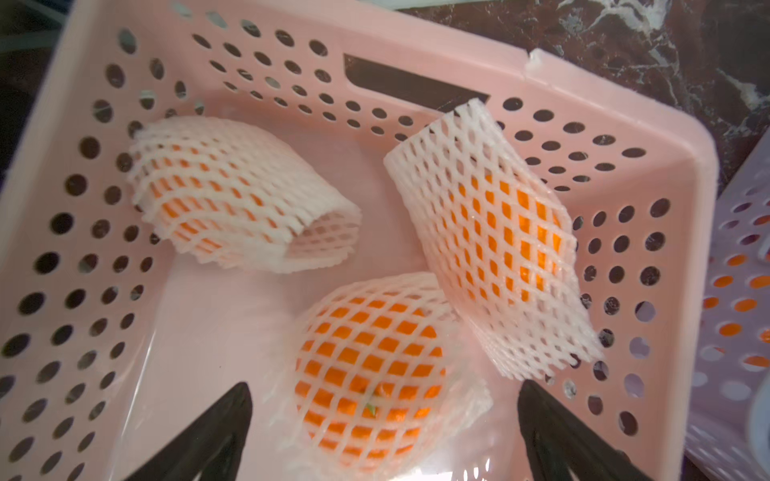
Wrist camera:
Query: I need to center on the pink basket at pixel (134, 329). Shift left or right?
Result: left
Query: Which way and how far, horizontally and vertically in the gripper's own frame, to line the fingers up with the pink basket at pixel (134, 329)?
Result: left by 14.0 cm, down by 2.3 cm
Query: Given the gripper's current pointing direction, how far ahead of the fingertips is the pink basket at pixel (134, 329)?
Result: about 5.2 cm
